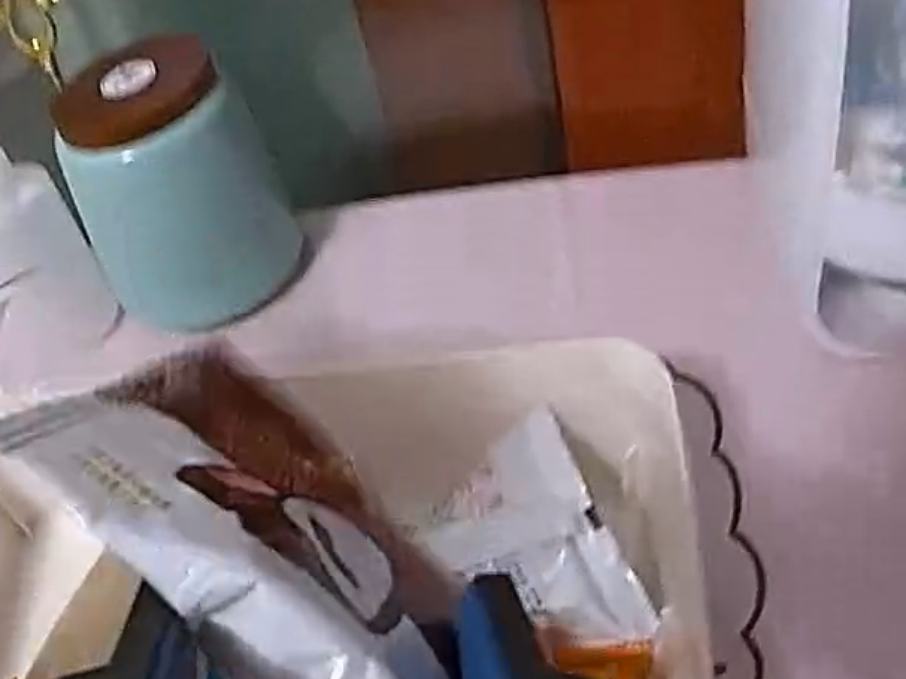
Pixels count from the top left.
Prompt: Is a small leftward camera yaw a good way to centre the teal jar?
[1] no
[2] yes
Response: 2

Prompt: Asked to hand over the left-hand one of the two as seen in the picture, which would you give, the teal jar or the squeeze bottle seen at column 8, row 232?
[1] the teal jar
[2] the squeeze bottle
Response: 2

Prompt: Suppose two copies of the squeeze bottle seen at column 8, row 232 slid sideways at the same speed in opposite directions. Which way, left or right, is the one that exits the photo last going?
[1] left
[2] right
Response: 2

